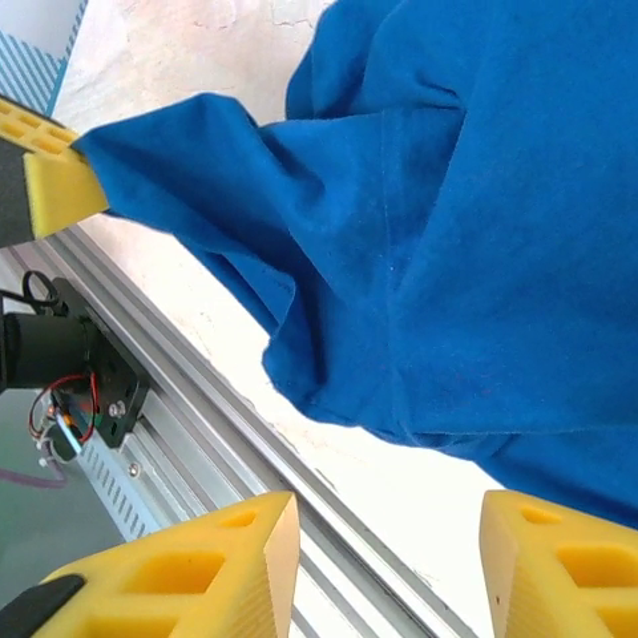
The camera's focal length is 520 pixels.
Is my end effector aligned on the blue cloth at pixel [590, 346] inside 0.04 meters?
no
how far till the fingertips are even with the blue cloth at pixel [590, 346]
7.4 centimeters
